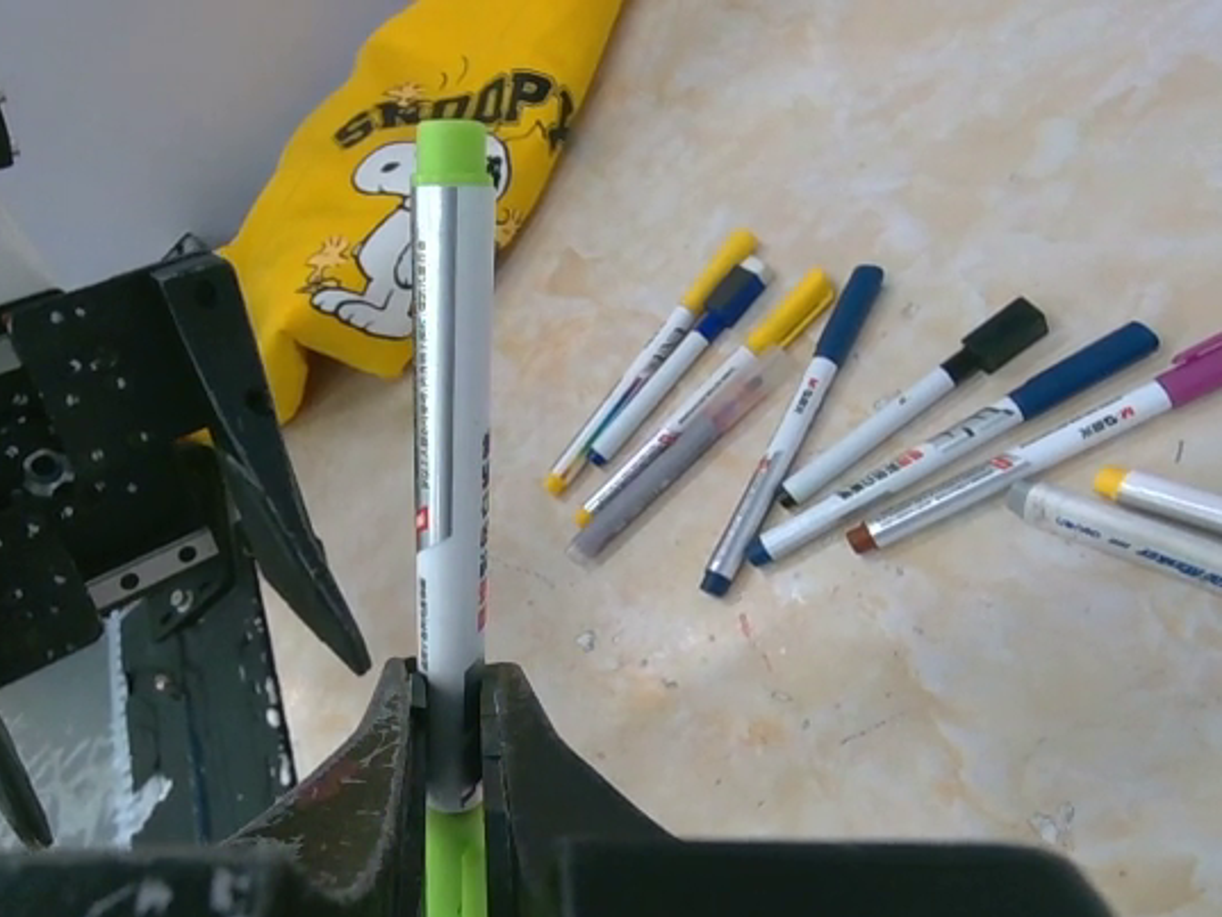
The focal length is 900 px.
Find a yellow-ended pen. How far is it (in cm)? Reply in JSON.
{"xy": [738, 249], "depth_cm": 38.7}
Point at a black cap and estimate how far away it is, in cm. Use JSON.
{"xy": [1018, 324], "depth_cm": 29.5}
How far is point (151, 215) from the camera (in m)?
0.75
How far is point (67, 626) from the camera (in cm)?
26.7
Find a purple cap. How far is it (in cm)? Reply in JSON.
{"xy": [1193, 376], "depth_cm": 26.0}
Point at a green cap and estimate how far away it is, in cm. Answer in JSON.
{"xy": [451, 146], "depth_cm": 10.7}
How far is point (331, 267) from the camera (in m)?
0.46
